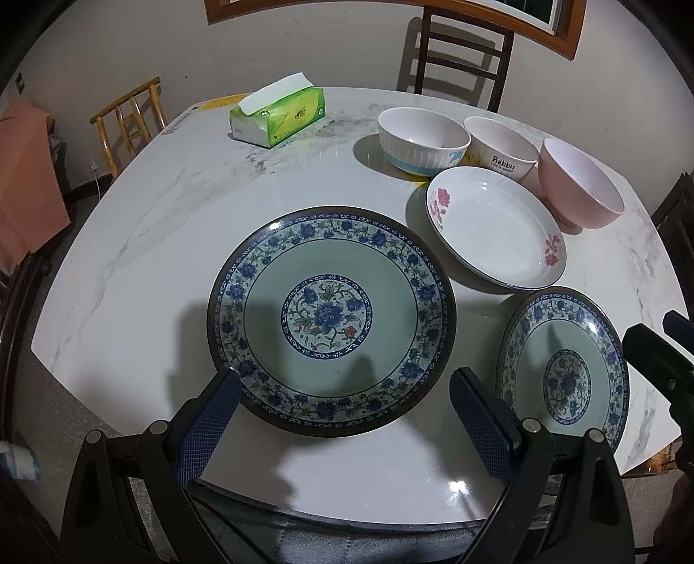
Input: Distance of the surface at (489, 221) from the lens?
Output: 27.1 centimetres
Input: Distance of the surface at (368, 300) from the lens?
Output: 21.9 centimetres
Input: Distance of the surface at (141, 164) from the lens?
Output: 37.4 centimetres
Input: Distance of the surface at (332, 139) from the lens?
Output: 35.0 centimetres
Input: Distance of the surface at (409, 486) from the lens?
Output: 15.5 centimetres
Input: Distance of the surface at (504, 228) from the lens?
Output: 26.6 centimetres
